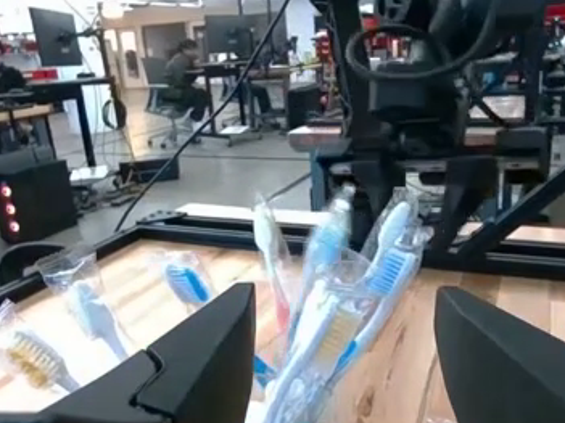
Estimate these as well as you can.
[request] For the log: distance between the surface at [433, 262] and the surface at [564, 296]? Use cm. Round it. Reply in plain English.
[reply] The vector from the surface at [433, 262] to the surface at [564, 296] has a length of 16cm.
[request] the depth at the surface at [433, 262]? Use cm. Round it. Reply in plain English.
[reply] In this image, the depth of the surface at [433, 262] is roughly 65cm.
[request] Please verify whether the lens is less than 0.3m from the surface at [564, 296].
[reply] no
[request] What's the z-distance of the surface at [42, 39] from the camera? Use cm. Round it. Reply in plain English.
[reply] From the viewpoint of this photo, the surface at [42, 39] is 401cm away.
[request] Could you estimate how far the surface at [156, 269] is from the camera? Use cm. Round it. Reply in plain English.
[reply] The surface at [156, 269] has a depth from the camera of 73cm.
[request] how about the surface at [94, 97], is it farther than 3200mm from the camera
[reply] yes
